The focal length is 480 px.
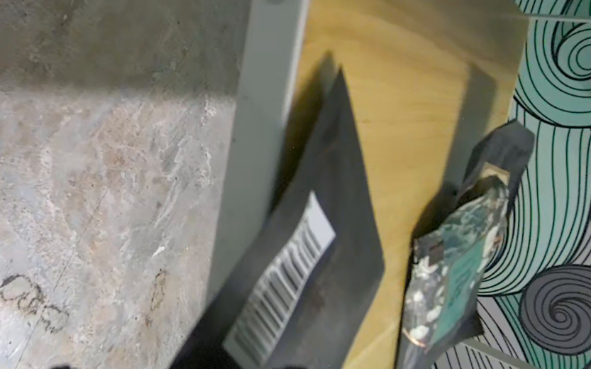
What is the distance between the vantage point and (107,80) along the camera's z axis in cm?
24.6

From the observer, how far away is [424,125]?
0.19 meters

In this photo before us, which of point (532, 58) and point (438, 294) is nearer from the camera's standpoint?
point (438, 294)

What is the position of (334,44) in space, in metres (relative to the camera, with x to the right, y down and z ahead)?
(0.008, -0.028, 0.104)

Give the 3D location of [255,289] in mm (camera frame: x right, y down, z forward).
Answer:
(-9, 18, 95)

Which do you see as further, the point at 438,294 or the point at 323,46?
the point at 438,294

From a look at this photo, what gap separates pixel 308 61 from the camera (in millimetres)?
96

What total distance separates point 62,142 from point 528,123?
718mm

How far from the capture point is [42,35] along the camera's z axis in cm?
20.4

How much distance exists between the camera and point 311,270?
0.11 m

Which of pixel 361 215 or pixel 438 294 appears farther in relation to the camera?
pixel 438 294

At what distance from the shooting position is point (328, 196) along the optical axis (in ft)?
0.35

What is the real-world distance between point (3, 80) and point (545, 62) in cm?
76.1

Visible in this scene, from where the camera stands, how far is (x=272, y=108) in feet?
0.31

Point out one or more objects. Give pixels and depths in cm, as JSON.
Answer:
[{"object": "black tea bag", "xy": [302, 277], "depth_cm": 10.7}]

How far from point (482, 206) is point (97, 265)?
20.6cm

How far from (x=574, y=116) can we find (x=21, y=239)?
29.70 inches

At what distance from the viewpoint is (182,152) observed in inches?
12.62
